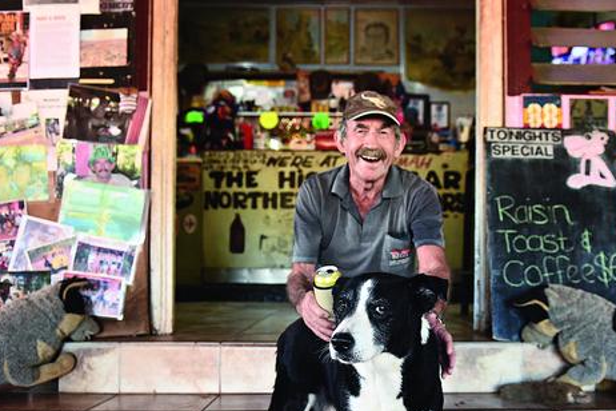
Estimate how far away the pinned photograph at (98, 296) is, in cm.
314.8
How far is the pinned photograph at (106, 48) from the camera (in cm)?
325.0
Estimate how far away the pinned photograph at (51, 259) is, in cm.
316.4
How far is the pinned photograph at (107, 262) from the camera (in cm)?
316.8
